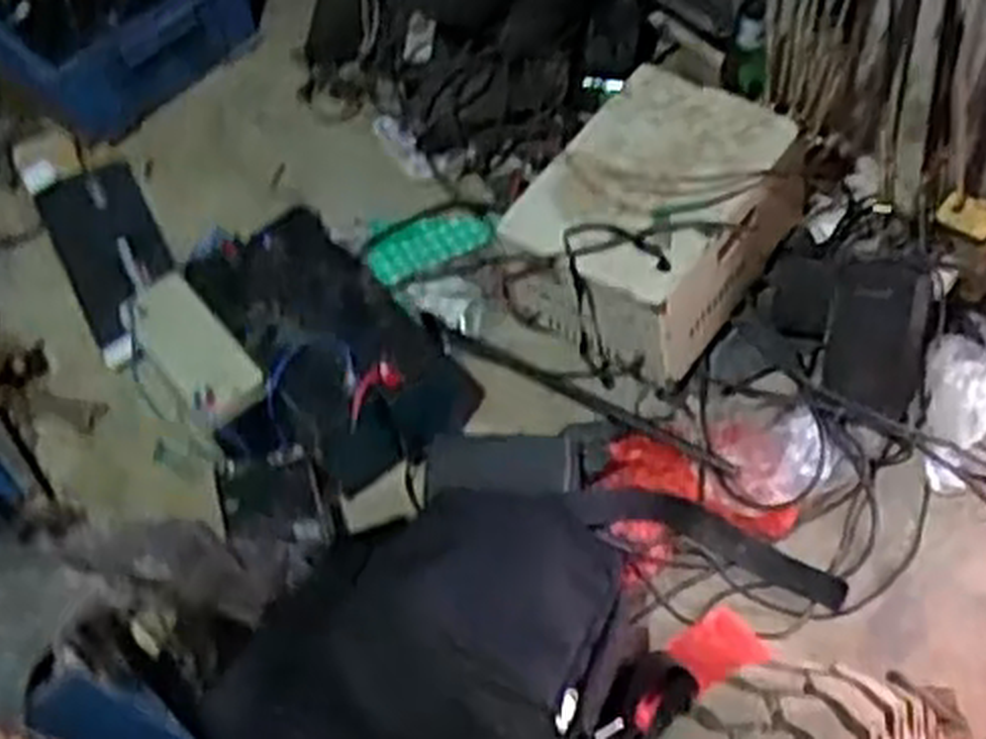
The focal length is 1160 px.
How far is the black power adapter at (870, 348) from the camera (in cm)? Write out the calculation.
Edges: (909, 258), (884, 416)
Physical span ≈ 16.9 cm
Span in the image = sqrt((909 - 884)^2 + (416 - 258)^2) = 160 px
Distance = focal length * physical span / span in the image = 1160 * 16.9 / 160 = 122.5 cm
